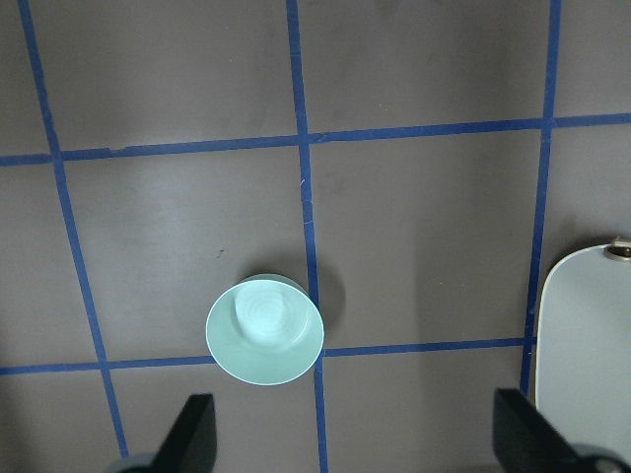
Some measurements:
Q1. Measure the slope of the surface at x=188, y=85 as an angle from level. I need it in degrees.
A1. Approximately 0 degrees.

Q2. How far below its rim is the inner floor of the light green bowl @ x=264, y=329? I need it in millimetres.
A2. Approximately 41 millimeters.

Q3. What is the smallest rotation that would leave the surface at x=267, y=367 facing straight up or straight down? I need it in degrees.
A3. Approximately 72 degrees.

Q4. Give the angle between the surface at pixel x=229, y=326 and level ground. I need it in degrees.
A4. Approximately 61 degrees.

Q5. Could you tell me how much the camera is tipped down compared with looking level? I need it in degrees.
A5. Approximately 73 degrees.

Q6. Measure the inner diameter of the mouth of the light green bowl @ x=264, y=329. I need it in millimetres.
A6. Approximately 111 millimeters.

